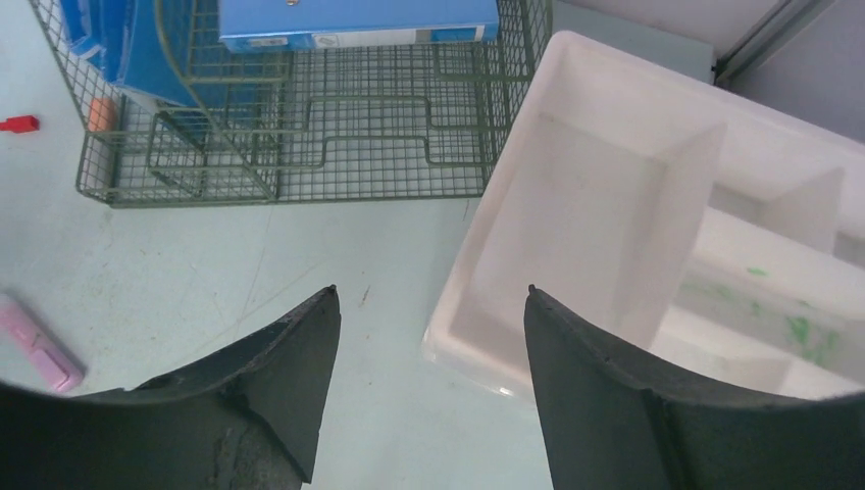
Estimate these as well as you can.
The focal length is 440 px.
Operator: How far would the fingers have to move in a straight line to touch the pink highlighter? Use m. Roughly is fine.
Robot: My estimate: 0.43 m.
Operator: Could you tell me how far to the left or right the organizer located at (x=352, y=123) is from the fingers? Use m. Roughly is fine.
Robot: 0.09 m to the left.
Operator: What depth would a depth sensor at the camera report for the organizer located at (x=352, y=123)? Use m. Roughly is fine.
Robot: 0.50 m.
